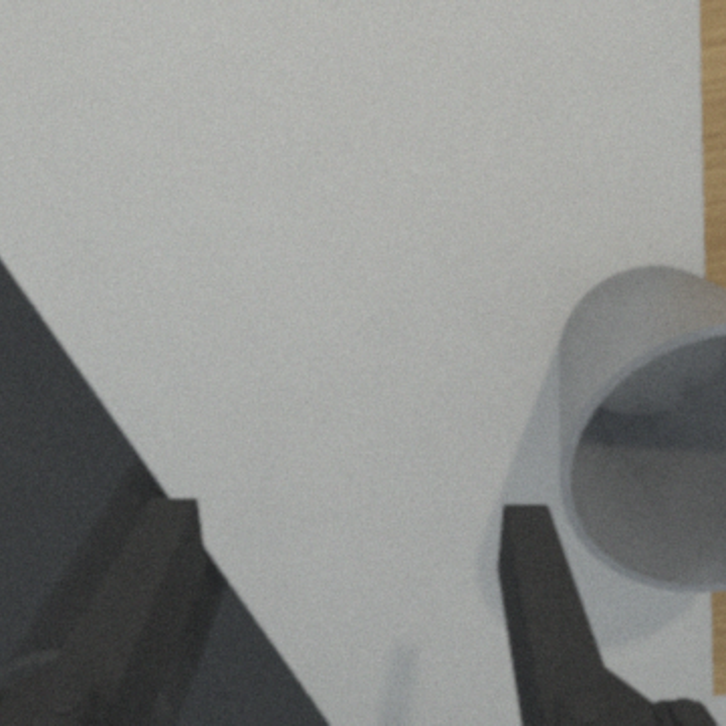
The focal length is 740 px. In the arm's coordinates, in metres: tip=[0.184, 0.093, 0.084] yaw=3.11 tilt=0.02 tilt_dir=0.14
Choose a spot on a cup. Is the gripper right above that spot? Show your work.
Cup: at (710, 434)
Spot straight below the gripper: (383, 302)
Error right in the picture ≈ 0.120 m
Error up in the picture ≈ -0.038 m
Picture right, in the arm's axes = (cos(yaw), sin(yaw)) = (cos(3.11), sin(3.11)) = (-1.000, 0.032)
Picture up, in the arm's axes = (-sin(yaw), cos(yaw)) = (-0.032, -1.000)
Move = error right × picture right + error up × picture up = 0.120 × (-1.000, 0.032) + (-0.038) × (-0.032, -1.000) = (-0.119, 0.042) m
New position = tip + move = (0.184, 0.093) + (-0.119, 0.042) = (0.065, 0.135) m
Distance to move = √((-0.119)² + 0.042²) = 0.126 m
Lined up (within 0.02 m)? 0.126 ≥ 0.02, so no
